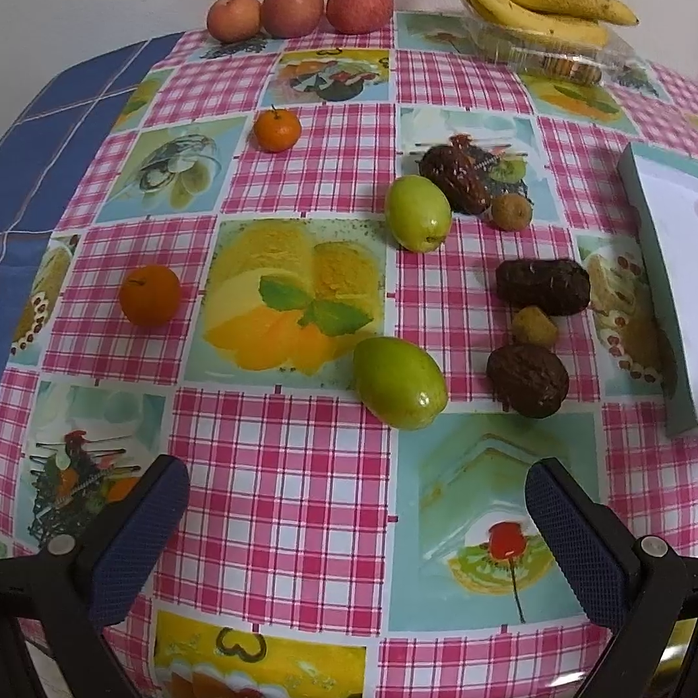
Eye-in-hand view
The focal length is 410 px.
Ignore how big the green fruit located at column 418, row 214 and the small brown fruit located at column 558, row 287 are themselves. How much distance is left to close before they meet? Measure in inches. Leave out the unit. 1.3
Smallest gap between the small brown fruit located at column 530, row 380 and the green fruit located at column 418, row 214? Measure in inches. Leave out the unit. 2.7
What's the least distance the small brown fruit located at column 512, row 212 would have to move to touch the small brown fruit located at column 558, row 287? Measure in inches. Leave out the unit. 1.4
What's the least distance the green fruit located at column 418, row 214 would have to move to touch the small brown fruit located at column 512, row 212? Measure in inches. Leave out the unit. 1.3
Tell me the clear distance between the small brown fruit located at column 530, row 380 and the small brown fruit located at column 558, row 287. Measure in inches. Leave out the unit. 1.0
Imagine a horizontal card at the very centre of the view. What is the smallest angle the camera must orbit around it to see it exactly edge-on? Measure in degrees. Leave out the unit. 68
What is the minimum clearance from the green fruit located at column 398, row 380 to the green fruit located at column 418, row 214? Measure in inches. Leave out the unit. 2.5
